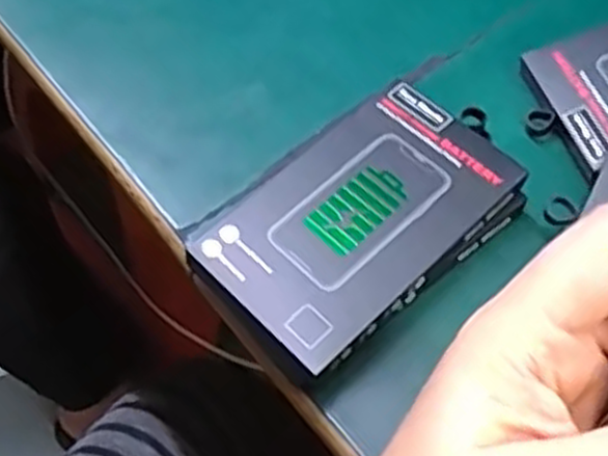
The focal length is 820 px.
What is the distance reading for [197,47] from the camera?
43.8 cm

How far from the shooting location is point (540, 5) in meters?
0.450

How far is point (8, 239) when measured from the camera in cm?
74.7

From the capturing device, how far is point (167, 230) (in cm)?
38.1

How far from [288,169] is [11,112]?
2.041 feet

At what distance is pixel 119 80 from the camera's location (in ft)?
1.409

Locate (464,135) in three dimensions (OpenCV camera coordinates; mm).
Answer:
(73, -43, 372)

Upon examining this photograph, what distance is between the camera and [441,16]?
0.448 meters

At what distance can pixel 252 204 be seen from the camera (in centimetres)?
35.7

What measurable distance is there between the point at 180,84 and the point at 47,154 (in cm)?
51.5

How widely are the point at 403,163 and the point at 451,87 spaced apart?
77mm

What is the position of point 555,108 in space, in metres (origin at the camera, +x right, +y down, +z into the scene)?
(0.122, -0.059, 0.397)

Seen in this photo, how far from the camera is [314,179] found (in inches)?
14.11

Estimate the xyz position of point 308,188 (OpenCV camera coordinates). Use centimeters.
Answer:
(0.2, -1.8, 35.6)

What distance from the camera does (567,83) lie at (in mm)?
399
